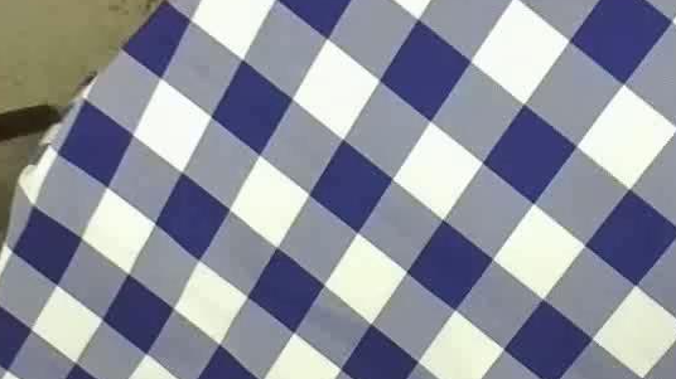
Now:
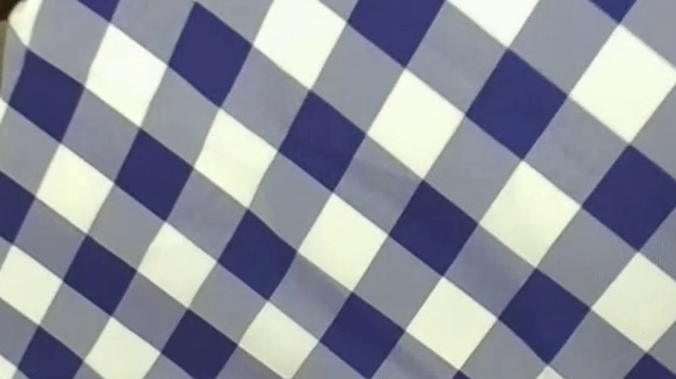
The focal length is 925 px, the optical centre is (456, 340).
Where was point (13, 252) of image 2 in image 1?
[7, 377]
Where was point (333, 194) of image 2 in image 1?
[295, 335]
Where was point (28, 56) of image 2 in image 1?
[33, 212]
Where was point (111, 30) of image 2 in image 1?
[108, 194]
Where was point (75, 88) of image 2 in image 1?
[73, 240]
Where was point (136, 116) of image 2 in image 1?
[126, 265]
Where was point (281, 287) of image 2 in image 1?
out of view
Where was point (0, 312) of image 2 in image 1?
out of view
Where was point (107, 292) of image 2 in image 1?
out of view
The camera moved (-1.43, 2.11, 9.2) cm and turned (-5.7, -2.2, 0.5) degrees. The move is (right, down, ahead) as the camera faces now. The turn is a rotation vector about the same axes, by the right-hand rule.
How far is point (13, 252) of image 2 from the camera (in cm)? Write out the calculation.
Match in image 1: (7, 377)
Lens distortion: small
With the camera's turn undone = (7, 377) rotated by (5.7, 2.2, -0.5) degrees = (50, 289)
Parallax in x = 50 - 13 = 37 px
Pixels from centre = 50 - 456 = -406 px
Depth = (focal length × move right - pixels from centre × move ahead) / parallax = (925 × (-1.43) - (-406) × 9.2) / 37 = (-1322.75 - (-3735.2)) / 37 = 2412.45 / 37 = 65.2 cm
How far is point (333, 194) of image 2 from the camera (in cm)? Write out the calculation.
Match in image 1: (295, 335)
Lens distortion: small
With the camera's turn undone = (295, 335) rotated by (5.7, 2.2, -0.5) degrees = (330, 244)
Parallax in y = 244 - 194 = 50 px
Pixels from centre = 244 - 340 = -96 px
Depth = (focal length × move down - pixels from centre × move ahead) / parallax = (925 × 2.11 - (-96) × 9.2) / 50 = (1951.75 - (-883.2)) / 50 = 2834.95 / 50 = 56.7 cm
